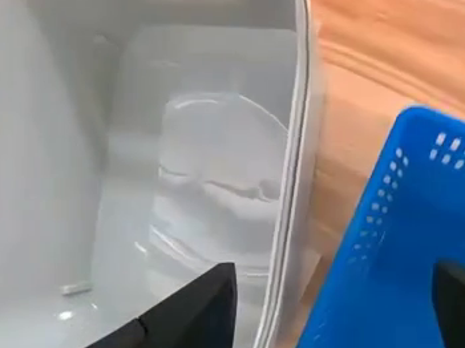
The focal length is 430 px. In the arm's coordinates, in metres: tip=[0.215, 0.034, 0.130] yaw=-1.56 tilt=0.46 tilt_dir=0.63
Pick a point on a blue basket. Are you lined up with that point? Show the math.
Blue basket: pixel (407, 264)
Spot straight below the gripper: (387, 240)
Gap right in the picture ≈ 0.011 m
Gap up in the picture ≈ -0.014 m
Picture right, in the arm's axes = (cos(yaw), sin(yaw)) = (cos(-1.56), sin(-1.56)) = (0.011, -1.000)
Picture up, in the arm's axes = (-sin(yaw), cos(yaw)) = (1.000, 0.011)
Move = gap right * picture right + gap up * picture up = 0.011 * (0.011, -1.000) + (-0.014) * (1.000, 0.011) = (-0.014, -0.011) m
Goal = tip + move = (0.215, 0.034) + (-0.014, -0.011) = (0.201, 0.023) m
Distance to move = sqrt((-0.014)^2 + (-0.011)^2) = 0.018 m
Lined up (within 0.02 m)? 0.018 < 0.02, so yes
